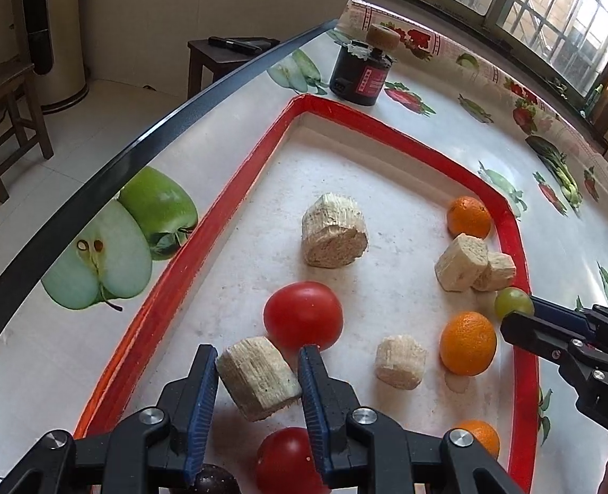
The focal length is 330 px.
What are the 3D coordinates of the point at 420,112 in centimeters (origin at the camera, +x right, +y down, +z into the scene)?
(15.6, -17.5, 38.2)

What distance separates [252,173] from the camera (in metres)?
0.18

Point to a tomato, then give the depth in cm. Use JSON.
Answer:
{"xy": [288, 468], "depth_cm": 9.1}

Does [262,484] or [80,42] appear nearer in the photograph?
[262,484]

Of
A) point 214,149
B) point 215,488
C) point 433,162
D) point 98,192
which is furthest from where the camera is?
point 433,162

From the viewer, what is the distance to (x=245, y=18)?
118.8 centimetres

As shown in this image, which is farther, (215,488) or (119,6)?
(119,6)

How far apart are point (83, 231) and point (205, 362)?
0.292 feet

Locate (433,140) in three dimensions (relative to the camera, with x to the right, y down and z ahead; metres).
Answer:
(0.150, -0.121, 0.338)

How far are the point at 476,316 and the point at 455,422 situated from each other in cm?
5.9

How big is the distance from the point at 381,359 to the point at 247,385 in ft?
0.23

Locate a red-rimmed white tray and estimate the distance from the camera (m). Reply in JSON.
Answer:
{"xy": [215, 218], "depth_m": 0.149}

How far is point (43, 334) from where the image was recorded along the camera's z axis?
0.330ft

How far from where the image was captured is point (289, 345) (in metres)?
0.13

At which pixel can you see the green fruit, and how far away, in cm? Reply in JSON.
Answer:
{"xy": [511, 301], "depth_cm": 16.2}

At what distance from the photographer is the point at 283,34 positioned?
121.7 centimetres

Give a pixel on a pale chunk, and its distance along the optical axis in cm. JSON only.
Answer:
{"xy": [257, 383], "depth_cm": 10.0}

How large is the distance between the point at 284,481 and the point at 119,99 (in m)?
1.92

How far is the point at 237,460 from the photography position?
0.11 m

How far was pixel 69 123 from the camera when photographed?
4.126 feet

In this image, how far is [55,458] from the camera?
0.147 ft
